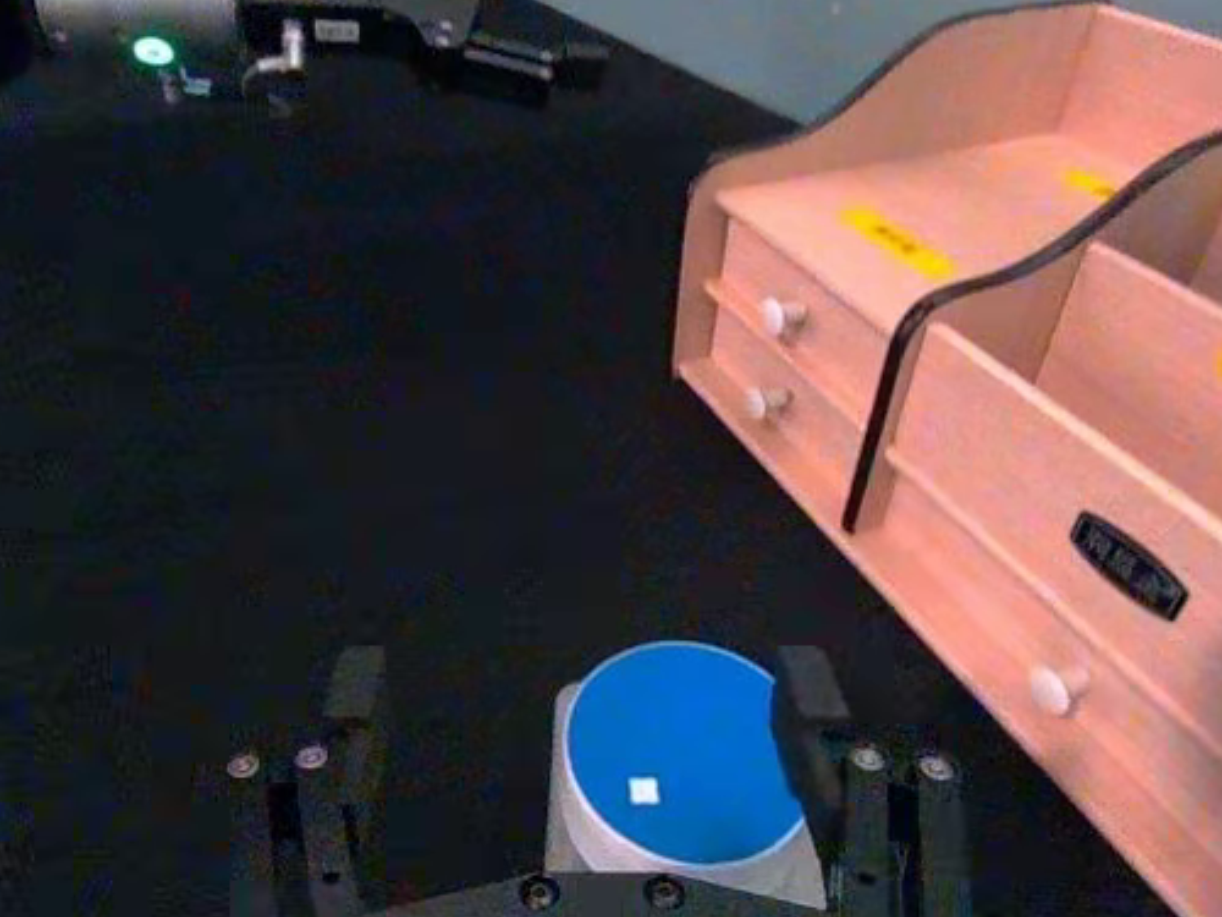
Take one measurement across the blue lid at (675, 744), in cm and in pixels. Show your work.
Physical size ≈ 5.0 cm
Edges: (654, 643), (701, 863)
Size in pixels = √((701 − 654)² + (863 − 643)²) = 225 px
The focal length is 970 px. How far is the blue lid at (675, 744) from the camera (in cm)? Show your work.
Distance from the camera = focal length × physical size / size in pixels = 970 × 5.0 / 225 = 21.6 cm
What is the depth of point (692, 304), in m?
0.382
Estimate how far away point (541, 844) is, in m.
0.243
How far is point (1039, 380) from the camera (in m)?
0.310
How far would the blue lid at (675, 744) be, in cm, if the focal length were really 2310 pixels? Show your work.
Distance from the camera = focal length × physical size / size in pixels = 2310 × 5.0 / 225 = 51.3 cm
